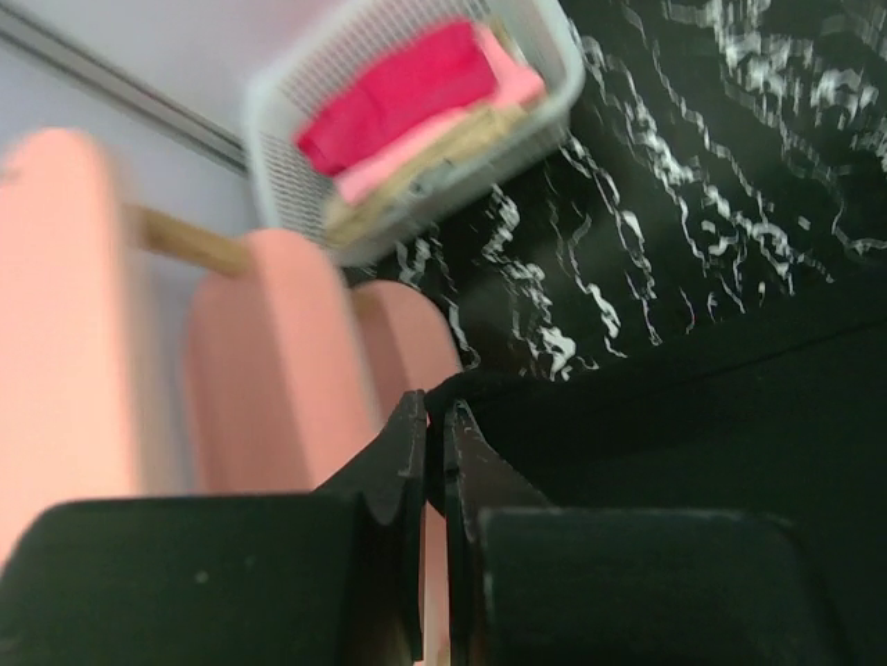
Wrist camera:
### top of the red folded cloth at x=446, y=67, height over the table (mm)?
105 millimetres

